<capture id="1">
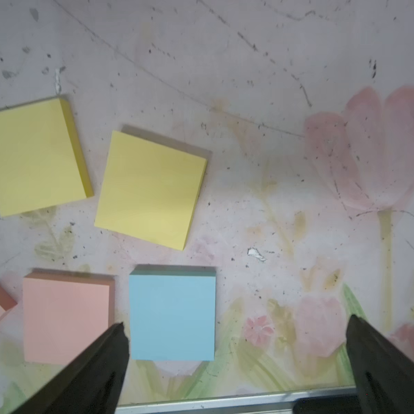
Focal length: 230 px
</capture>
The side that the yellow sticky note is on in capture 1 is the left.
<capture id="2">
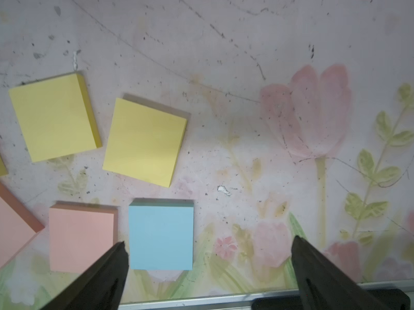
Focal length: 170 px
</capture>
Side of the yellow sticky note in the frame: left.
